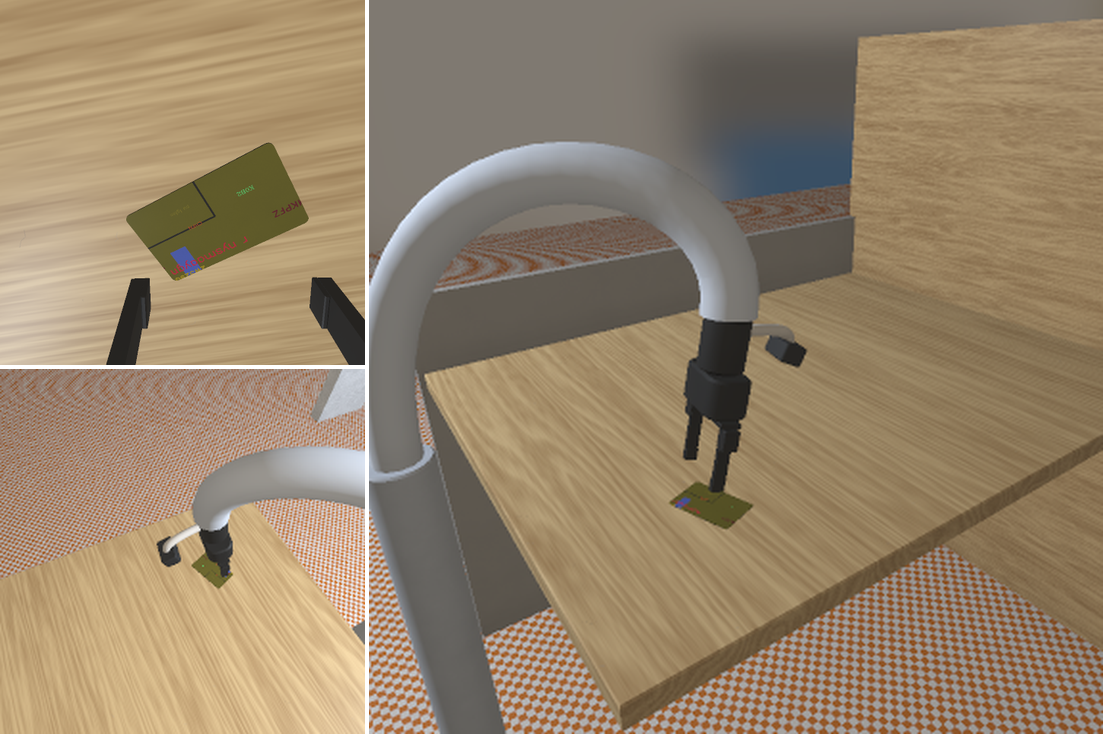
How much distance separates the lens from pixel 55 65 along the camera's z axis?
5.68 inches

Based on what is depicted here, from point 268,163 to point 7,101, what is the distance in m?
0.127

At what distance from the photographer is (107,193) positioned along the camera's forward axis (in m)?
0.175

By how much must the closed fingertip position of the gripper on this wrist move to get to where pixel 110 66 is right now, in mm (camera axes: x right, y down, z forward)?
(-52, -99, -3)

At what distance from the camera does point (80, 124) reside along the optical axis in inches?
6.17

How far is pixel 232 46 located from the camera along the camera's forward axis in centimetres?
14.4

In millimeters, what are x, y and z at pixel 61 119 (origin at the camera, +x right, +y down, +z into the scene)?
(-56, -29, 155)

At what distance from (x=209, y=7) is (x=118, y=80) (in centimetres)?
4.8

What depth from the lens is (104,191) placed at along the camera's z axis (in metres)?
0.174

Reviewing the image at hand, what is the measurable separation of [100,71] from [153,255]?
104 millimetres

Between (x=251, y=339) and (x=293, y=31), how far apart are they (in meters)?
0.192

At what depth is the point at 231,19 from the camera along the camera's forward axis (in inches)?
5.46

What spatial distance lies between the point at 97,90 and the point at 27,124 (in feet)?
0.125

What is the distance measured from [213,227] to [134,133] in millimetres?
68

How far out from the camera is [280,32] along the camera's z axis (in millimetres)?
142

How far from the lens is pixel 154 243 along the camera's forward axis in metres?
0.190

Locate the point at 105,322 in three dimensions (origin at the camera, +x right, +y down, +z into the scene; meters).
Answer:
(-0.050, 0.091, 0.219)

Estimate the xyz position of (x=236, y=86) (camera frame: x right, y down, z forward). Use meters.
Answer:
(0.024, -0.043, 0.152)

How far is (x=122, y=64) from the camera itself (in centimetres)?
14.5
